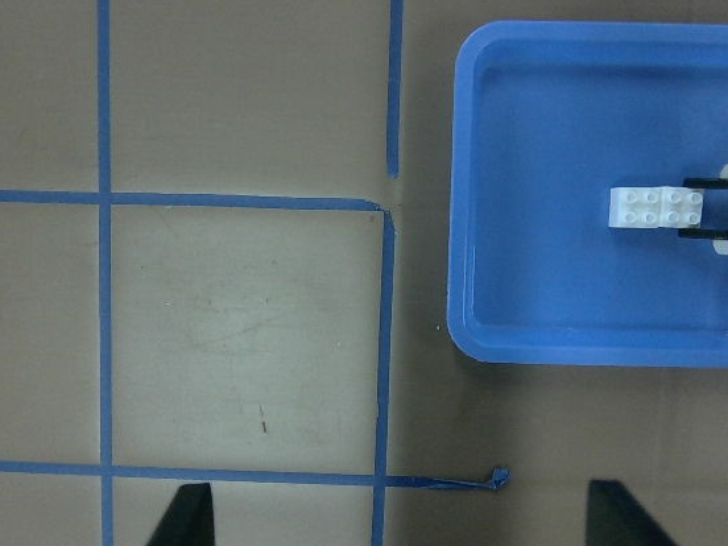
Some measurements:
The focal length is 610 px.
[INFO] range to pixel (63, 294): 522 millimeters.
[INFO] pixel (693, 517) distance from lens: 538 millimeters.
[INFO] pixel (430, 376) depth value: 527 millimeters.
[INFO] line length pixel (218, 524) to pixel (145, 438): 100 millimeters.
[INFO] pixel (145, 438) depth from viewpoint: 535 millimeters.
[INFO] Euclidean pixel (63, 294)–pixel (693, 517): 579 millimeters.
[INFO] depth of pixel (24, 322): 525 millimeters.
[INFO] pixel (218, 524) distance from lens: 543 millimeters.
